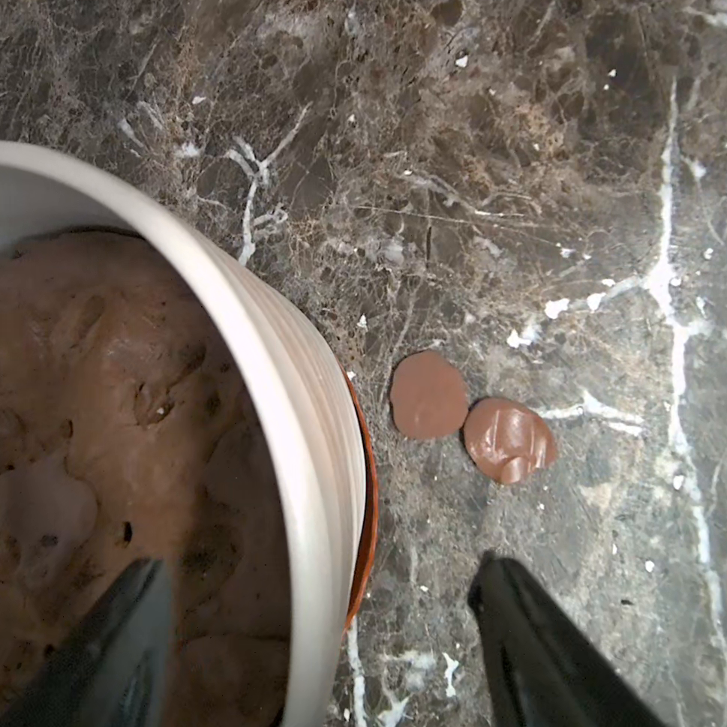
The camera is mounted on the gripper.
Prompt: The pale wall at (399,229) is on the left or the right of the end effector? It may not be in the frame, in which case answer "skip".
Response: skip

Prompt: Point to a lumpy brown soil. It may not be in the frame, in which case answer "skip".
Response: (50,404)

